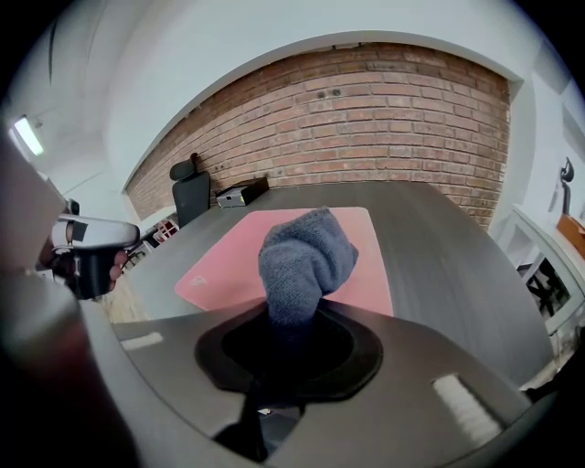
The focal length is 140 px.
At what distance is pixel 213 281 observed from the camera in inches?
10.79

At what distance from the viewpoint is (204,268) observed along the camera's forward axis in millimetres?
316

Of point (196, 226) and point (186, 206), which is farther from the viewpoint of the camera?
point (186, 206)

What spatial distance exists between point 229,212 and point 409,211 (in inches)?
28.43

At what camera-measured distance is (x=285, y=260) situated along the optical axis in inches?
3.39

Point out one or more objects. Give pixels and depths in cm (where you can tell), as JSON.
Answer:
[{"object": "brick wall", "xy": [412, 110]}, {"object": "cloth", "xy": [306, 252], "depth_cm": 9.0}]

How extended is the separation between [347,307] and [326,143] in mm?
726

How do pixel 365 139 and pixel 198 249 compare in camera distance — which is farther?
pixel 365 139

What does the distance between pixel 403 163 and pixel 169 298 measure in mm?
1003

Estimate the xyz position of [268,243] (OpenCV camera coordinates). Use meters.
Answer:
(-0.017, 0.012, 0.101)

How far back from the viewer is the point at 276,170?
0.78 m

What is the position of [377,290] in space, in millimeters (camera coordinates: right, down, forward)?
(138, 100, 189)

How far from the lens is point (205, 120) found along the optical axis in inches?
28.44

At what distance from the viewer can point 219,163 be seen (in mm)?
878

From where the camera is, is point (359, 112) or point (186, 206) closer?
point (359, 112)

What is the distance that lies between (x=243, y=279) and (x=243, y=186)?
647 mm

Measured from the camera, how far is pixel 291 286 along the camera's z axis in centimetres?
7.9

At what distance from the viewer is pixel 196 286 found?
10.47 inches
